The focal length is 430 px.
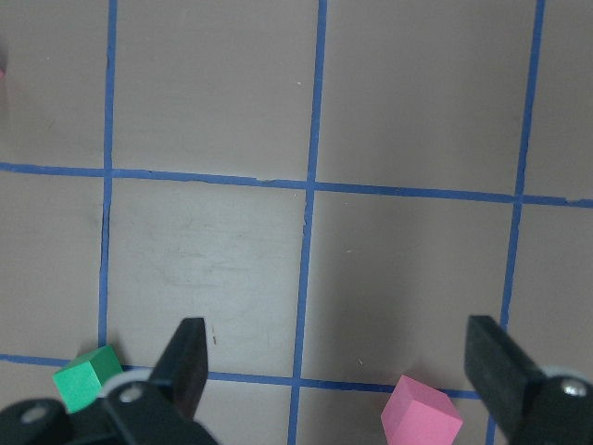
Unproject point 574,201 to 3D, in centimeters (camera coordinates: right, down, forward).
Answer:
(30.9, -2.2, 49.3)

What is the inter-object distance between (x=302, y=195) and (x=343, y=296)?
0.422ft

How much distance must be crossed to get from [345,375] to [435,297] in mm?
143

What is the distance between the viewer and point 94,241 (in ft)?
1.691

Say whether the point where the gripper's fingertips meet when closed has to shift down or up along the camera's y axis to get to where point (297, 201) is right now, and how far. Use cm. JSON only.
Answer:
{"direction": "up", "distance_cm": 6.1}

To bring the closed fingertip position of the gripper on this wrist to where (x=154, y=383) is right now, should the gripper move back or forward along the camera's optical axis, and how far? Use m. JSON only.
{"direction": "back", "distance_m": 0.051}

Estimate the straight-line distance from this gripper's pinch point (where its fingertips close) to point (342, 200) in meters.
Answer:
0.350

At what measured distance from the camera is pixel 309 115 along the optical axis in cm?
49.4

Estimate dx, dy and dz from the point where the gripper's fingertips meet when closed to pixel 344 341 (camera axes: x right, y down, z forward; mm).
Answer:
(36, 105, 358)

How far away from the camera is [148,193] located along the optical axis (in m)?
0.508

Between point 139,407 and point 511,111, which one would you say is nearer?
point 139,407

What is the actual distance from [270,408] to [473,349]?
0.442 m

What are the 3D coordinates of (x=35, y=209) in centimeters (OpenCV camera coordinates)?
(-31.9, -1.3, 51.4)

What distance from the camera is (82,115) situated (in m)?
0.502

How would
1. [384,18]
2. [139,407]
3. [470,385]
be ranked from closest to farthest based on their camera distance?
[139,407], [384,18], [470,385]

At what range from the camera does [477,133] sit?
0.490 meters

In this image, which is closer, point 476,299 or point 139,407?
point 139,407

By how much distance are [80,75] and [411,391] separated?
521 mm

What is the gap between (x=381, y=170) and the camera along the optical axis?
0.497 metres

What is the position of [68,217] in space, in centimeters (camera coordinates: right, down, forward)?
(-28.0, -0.4, 51.4)

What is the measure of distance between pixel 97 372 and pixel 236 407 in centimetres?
16.6

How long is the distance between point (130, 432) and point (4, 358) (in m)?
0.574

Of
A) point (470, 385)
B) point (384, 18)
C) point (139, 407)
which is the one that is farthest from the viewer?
point (470, 385)

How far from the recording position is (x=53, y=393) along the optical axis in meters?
0.534

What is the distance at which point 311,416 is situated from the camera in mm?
526

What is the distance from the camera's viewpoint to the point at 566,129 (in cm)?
48.6

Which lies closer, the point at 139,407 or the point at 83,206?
the point at 139,407
